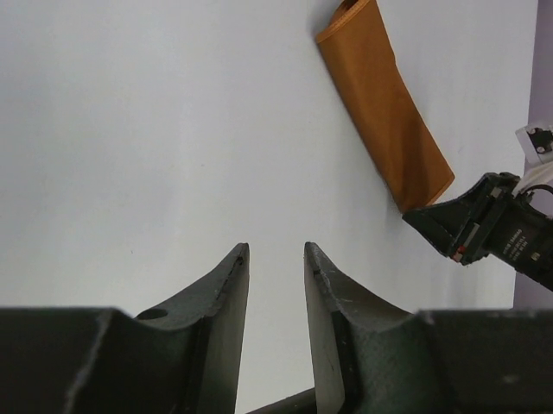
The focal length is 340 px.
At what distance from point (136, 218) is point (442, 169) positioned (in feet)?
1.25

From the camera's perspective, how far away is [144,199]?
0.871ft

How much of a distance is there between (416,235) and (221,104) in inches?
13.12

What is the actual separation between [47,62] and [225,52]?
0.14m

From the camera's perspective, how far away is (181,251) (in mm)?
286

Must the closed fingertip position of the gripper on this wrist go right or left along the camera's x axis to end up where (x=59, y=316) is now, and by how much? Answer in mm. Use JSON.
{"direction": "left", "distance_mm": 21}

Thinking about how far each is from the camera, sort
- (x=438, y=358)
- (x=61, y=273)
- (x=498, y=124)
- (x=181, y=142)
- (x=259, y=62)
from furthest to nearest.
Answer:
(x=498, y=124)
(x=259, y=62)
(x=181, y=142)
(x=61, y=273)
(x=438, y=358)

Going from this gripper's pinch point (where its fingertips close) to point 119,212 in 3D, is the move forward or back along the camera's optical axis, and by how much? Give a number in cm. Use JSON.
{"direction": "forward", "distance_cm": 10.6}

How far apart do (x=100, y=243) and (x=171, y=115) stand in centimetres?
11.4

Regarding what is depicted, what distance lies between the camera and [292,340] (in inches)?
14.32

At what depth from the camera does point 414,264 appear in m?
0.48

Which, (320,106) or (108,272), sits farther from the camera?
(320,106)

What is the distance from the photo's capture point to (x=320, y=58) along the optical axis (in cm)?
35.8

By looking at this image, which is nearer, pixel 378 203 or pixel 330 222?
pixel 330 222

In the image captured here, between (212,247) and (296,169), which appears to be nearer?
(212,247)

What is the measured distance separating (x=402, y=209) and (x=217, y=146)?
10.53 inches

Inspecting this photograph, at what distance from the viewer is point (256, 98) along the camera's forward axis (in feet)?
1.04

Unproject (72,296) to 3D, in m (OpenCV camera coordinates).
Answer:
(-0.150, 0.063, 0.242)

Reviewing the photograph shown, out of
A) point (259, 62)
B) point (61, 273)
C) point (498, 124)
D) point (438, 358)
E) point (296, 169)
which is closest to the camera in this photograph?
point (438, 358)

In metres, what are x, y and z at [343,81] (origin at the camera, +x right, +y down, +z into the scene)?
(0.070, -0.141, 0.368)

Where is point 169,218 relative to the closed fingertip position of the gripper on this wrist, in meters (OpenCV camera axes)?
(-0.089, -0.010, 0.129)

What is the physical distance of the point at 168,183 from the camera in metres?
0.28

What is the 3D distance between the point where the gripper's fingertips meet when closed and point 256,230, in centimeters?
17.8

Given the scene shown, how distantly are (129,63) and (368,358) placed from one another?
272mm

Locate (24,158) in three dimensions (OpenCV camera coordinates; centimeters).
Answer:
(-16.8, -3.4, 22.0)

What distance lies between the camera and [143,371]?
0.135 ft

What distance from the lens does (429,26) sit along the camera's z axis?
1.523 ft
